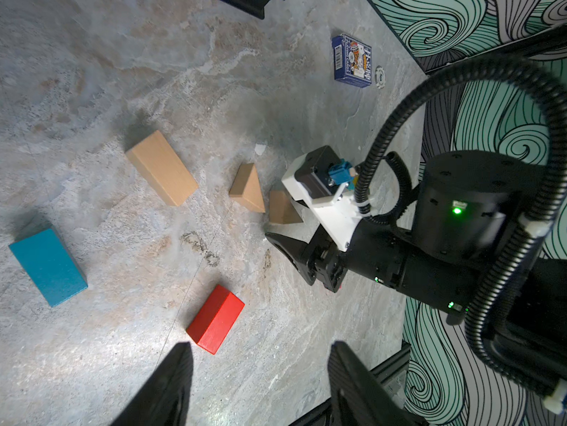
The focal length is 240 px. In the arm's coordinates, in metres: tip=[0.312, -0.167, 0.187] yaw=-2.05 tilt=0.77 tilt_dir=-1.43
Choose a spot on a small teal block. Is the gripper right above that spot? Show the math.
Small teal block: at (42, 255)
Spot straight below the gripper: (147, 264)
Error right in the picture ≈ -0.074 m
Error up in the picture ≈ 0.023 m
Picture right, in the arm's axes = (cos(yaw), sin(yaw)) = (cos(-2.05), sin(-2.05)) = (-0.461, -0.887)
Picture up, in the arm's axes = (-sin(yaw), cos(yaw)) = (0.887, -0.461)
Move = error right * picture right + error up * picture up = -0.074 * (-0.461, -0.887) + 0.023 * (0.887, -0.461) = (0.055, 0.055) m
Goal = tip + move = (0.312, -0.167) + (0.055, 0.055) = (0.367, -0.112) m
Length of the move = sqrt(0.055^2 + 0.055^2) = 0.078 m
Lined up (within 0.02 m)? 0.078 >= 0.02, so no
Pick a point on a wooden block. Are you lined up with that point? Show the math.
Wooden block: at (155, 160)
Spot straight below the gripper: (147, 264)
Error right in the picture ≈ 0.003 m
Error up in the picture ≈ 0.090 m
Picture right, in the arm's axes = (cos(yaw), sin(yaw)) = (cos(-2.05), sin(-2.05)) = (-0.461, -0.887)
Picture up, in the arm's axes = (-sin(yaw), cos(yaw)) = (0.887, -0.461)
Move = error right * picture right + error up * picture up = 0.003 * (-0.461, -0.887) + 0.090 * (0.887, -0.461) = (0.078, -0.044) m
Goal = tip + move = (0.312, -0.167) + (0.078, -0.044) = (0.390, -0.211) m
Length of the move = sqrt(0.078^2 + (-0.044)^2) = 0.090 m
Lined up (within 0.02 m)? 0.090 >= 0.02, so no
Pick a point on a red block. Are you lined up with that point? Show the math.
Red block: at (210, 327)
Spot straight below the gripper: (147, 264)
Error right in the picture ≈ 0.054 m
Error up in the picture ≈ -0.065 m
Picture right, in the arm's axes = (cos(yaw), sin(yaw)) = (cos(-2.05), sin(-2.05)) = (-0.461, -0.887)
Picture up, in the arm's axes = (-sin(yaw), cos(yaw)) = (0.887, -0.461)
Move = error right * picture right + error up * picture up = 0.054 * (-0.461, -0.887) + (-0.065) * (0.887, -0.461) = (-0.083, -0.018) m
Goal = tip + move = (0.312, -0.167) + (-0.083, -0.018) = (0.229, -0.185) m
Length of the move = sqrt((-0.083)^2 + (-0.018)^2) = 0.085 m
Lined up (within 0.02 m)? 0.085 >= 0.02, so no
